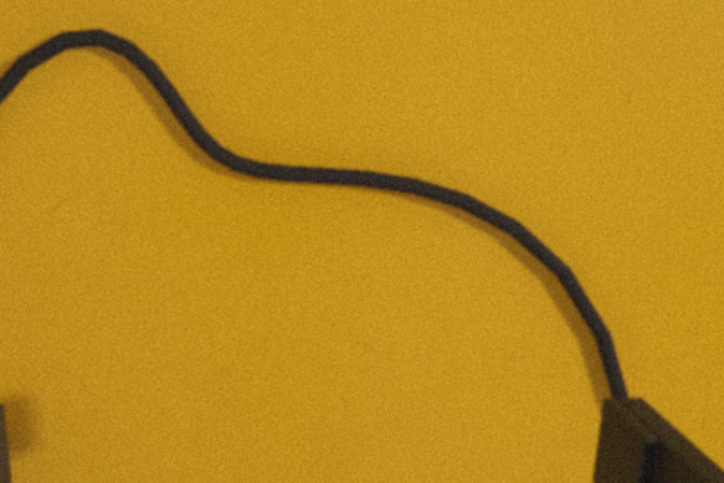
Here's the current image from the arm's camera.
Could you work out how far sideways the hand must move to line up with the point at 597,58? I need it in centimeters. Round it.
right 9
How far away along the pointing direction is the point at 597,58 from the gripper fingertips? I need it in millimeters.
99
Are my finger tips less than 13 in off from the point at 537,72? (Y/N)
Y
